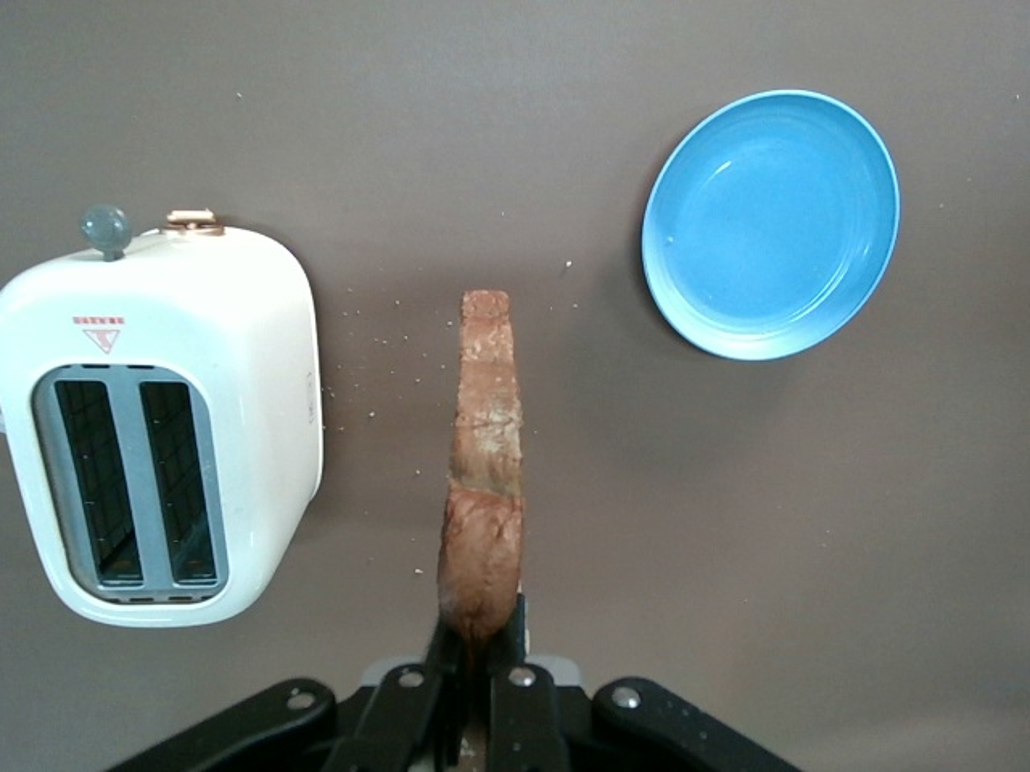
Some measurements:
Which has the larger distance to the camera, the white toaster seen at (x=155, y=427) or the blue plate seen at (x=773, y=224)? The blue plate is farther.
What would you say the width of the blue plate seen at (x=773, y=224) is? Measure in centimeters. It's about 19.9 cm across.
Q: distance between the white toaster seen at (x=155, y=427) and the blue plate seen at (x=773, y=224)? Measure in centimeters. ~44.7 cm
